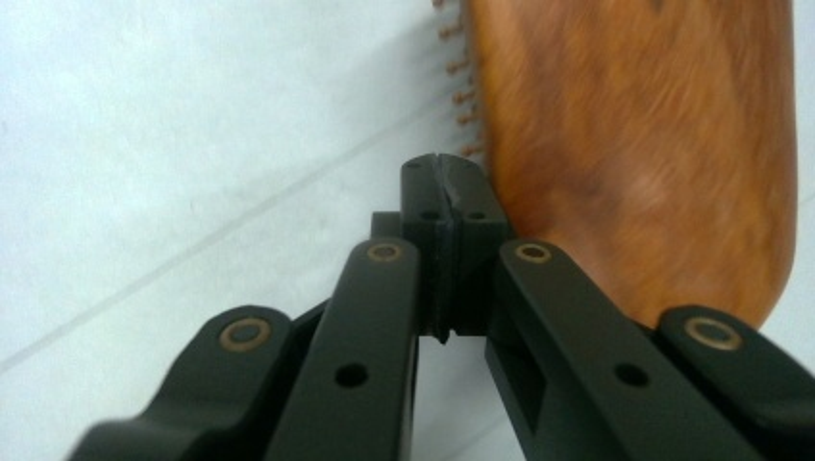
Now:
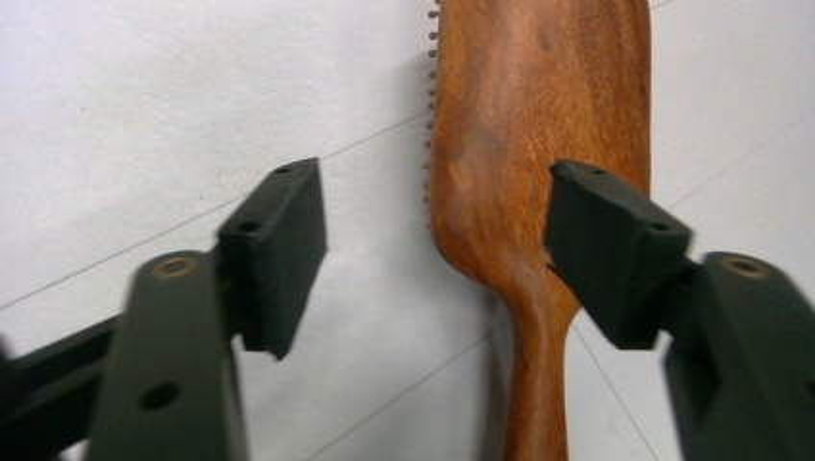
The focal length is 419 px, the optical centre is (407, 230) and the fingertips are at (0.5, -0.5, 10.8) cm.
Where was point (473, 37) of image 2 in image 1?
[536, 16]
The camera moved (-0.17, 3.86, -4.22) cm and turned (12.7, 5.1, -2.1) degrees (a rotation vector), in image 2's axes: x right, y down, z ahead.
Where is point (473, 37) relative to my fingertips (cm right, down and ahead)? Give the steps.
In image 1: (536, 16)
Lens distortion: small
With the camera's turn undone = (536, 16) rotated by (-12.7, -5.1, 2.1) degrees = (493, 130)
Parallax in y = 130 - 37 = 93 px
Pixels from centre = 130 - 230 = -100 px
Depth = (focal length * move down - pixels from centre * move ahead) / parallax = (419 * 3.86 - (-100) * (-4.22)) / 93 = (1617.34 - 422) / 93 = 1195.34 / 93 = 12.9 cm
Right of the camera = (x - centre x) * depth / focal length = (473 - 407) * 12.9 / 419 = 2.0 cm
Down from the camera = (y - centre y) * depth / focal length = (37 - 230) * 12.9 / 419 = -5.9 cm
From the fingertips = (right, down, depth) - fingertips = (2.0, -5.9, 12.9) - (0.5, -0.5, 10.8) = (1.5, -5.4, 2.1) cm
Between the fingers? no
